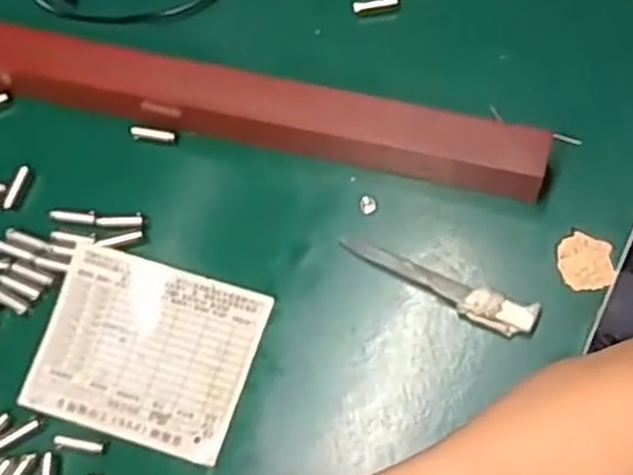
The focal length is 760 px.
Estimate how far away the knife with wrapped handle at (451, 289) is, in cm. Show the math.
Edges: (340, 244), (541, 315)
True size ≈ 10.8 cm
Size in pixels = √((541 - 340)² + (315 - 244)²) = 213 px
Distance = focal length × true size / size in pixels = 760 × 10.8 / 213 = 38.5 cm
